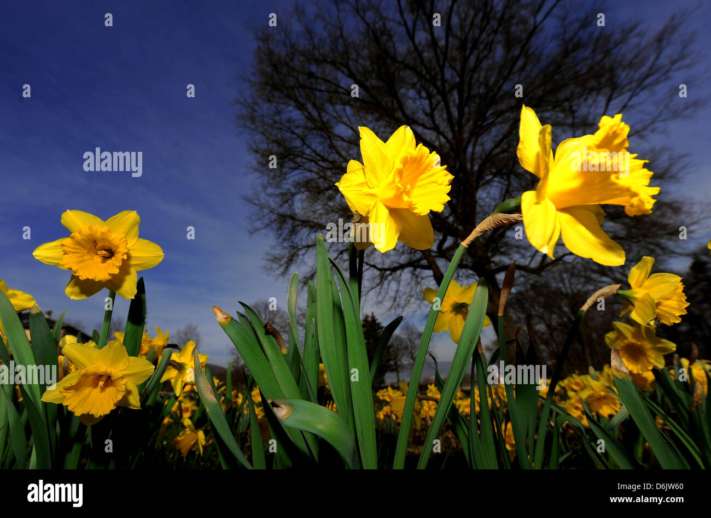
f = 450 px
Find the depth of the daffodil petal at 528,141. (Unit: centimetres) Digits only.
24.5
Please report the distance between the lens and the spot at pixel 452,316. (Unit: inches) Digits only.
14.7
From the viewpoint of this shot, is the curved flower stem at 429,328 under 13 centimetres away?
No.
